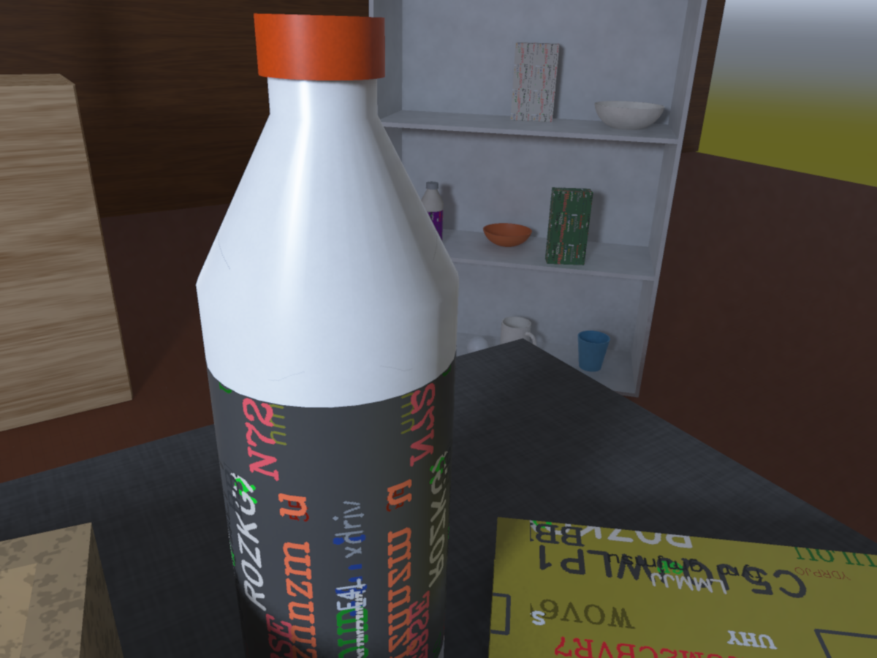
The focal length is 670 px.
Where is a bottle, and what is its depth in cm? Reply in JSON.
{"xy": [332, 364], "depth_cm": 15.6}
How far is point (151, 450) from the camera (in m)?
0.355
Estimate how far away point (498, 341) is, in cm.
187.3
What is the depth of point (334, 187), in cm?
15.4
